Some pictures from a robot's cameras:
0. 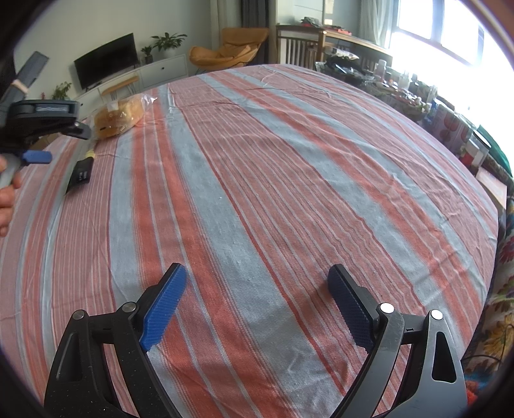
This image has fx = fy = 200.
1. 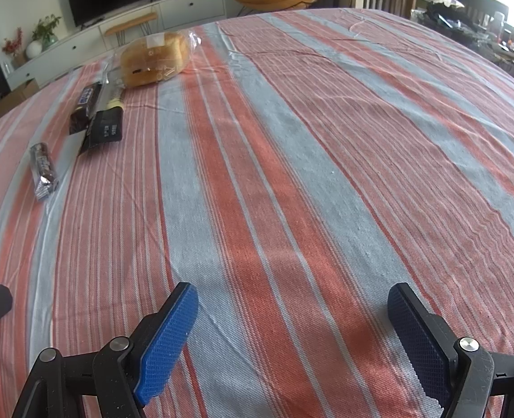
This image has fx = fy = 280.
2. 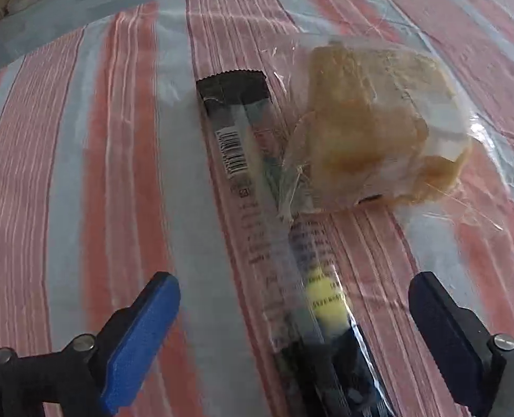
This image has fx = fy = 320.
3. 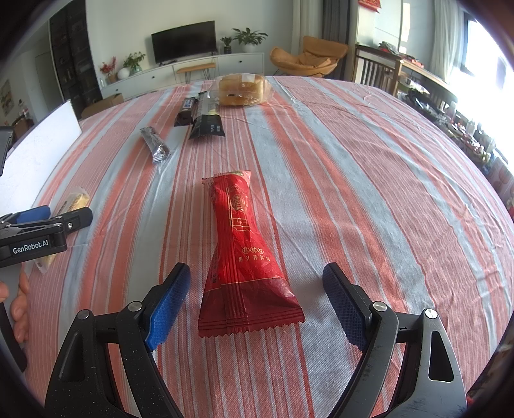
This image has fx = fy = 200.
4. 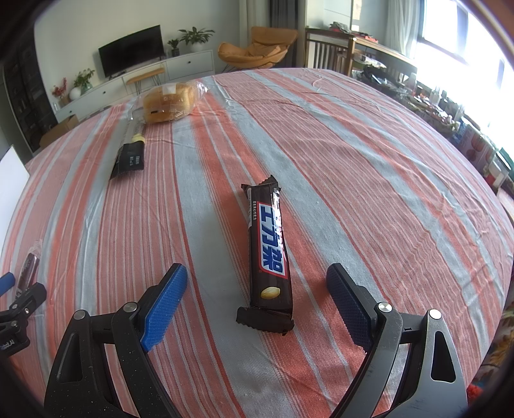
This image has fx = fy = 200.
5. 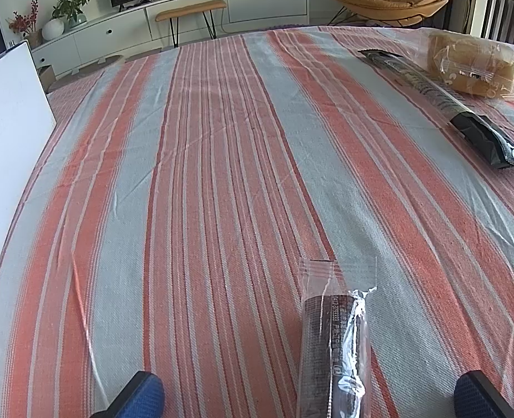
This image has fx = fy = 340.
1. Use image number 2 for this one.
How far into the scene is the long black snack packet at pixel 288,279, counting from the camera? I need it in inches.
about 5.5 inches
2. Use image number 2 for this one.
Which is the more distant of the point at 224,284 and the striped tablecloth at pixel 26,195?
the striped tablecloth at pixel 26,195
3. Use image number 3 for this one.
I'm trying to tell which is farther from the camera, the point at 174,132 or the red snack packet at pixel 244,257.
the point at 174,132
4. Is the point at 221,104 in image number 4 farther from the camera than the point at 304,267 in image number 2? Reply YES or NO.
YES
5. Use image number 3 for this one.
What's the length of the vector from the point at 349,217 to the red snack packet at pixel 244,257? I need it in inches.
about 3.6 inches
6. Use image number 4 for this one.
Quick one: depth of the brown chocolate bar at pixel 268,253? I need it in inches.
about 4.0 inches
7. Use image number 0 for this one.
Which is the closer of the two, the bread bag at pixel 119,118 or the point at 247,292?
the point at 247,292
